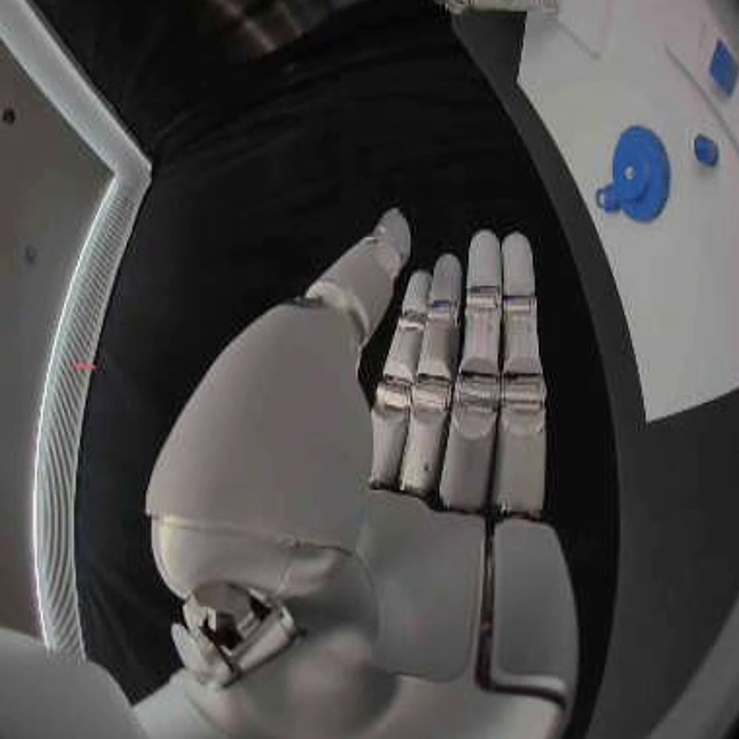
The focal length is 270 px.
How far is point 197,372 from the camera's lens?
2.368 feet

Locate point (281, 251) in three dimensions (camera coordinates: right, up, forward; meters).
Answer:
(-0.266, 0.284, 0.731)

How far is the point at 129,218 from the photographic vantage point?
100.0 centimetres

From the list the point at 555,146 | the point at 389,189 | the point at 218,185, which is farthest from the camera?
the point at 218,185

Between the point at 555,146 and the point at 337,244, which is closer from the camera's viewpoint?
the point at 555,146

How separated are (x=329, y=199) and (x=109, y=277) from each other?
127.1cm

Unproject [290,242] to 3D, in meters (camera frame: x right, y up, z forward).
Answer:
(-0.236, 0.307, 0.730)

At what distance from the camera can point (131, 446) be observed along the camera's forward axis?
28.89 inches

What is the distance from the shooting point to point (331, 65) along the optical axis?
0.79m

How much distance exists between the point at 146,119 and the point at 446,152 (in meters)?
1.58

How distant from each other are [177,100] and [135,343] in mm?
1014

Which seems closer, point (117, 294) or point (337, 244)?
point (337, 244)

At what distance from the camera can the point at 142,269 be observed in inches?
35.42

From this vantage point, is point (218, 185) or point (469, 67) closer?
point (469, 67)

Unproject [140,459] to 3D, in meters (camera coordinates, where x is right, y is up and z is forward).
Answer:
(-0.817, -0.289, 0.715)

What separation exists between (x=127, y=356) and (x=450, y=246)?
1.26 meters

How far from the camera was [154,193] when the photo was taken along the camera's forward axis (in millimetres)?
1018

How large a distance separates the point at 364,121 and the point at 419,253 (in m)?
0.49

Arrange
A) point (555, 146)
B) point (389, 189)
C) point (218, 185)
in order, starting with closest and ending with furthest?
point (555, 146)
point (389, 189)
point (218, 185)

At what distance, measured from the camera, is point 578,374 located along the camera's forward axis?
462 mm

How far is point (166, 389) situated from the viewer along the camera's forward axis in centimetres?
74.1

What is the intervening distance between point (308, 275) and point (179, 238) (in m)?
0.69

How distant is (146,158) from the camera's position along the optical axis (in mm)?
1041
